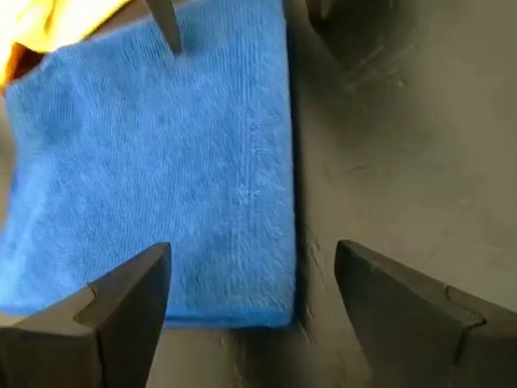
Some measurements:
(1) Which way, right or left, should you tell someone standing in front of the camera and facing it to turn so the cloth at pixel (39, 26) is straight ahead?
Solution: Right
(2) Suppose the image is cut in two down the middle and only the left piece is saved. Is the part of the cloth at pixel (39, 26) in the saved piece?
Solution: Yes
